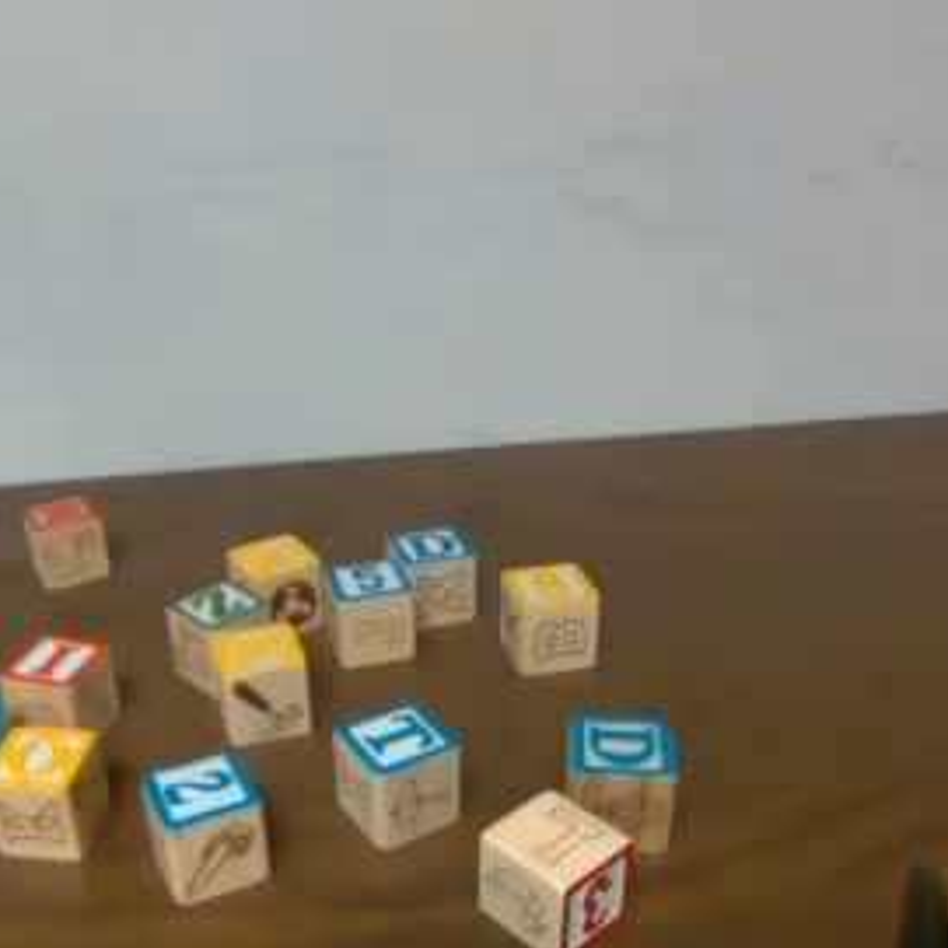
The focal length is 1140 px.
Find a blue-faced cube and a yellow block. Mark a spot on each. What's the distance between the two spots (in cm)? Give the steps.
Blue-faced cube: at (397, 757), depth ≈ 34.4 cm
Yellow block: at (40, 757), depth ≈ 35.2 cm
Difference in the image plane ≈ 11.0 cm
Depth difference = 35.2 - 34.4 = 0.8 cm
Straight-line distance = √(difference in the image plane² + depth difference²) = √(11.0² + 0.8²) = 11.0 cm
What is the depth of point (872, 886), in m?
0.327
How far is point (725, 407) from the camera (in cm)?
62.2
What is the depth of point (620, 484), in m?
0.570
